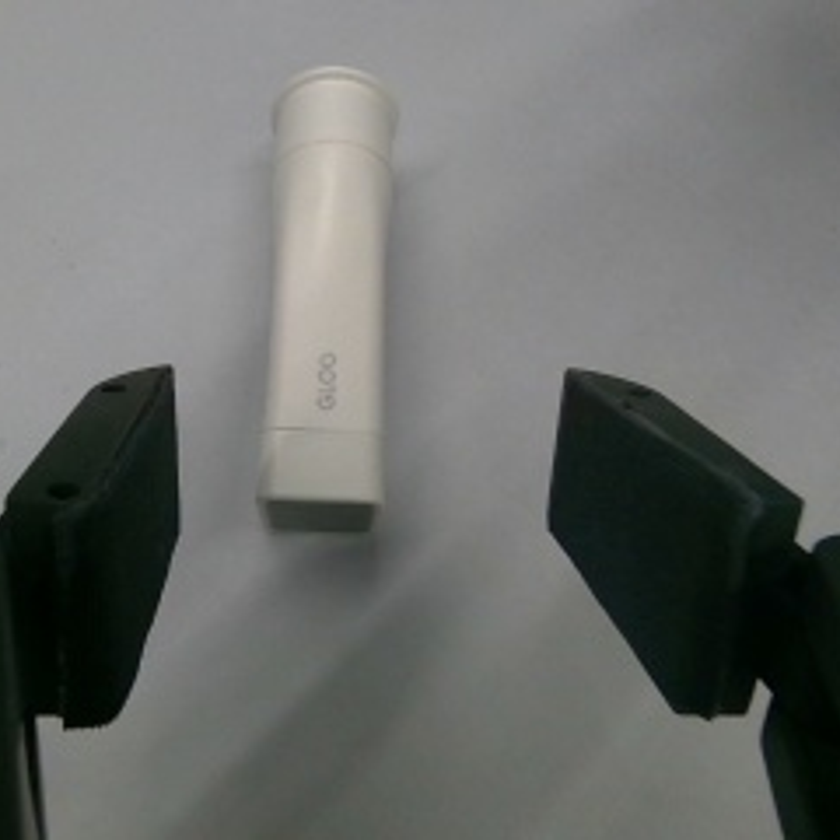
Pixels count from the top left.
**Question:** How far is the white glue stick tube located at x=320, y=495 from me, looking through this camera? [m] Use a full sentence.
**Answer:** From where the picture was taken, the white glue stick tube located at x=320, y=495 is about 0.117m away.

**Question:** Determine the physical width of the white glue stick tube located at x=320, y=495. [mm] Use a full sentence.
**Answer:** The true width of the white glue stick tube located at x=320, y=495 is 19mm.

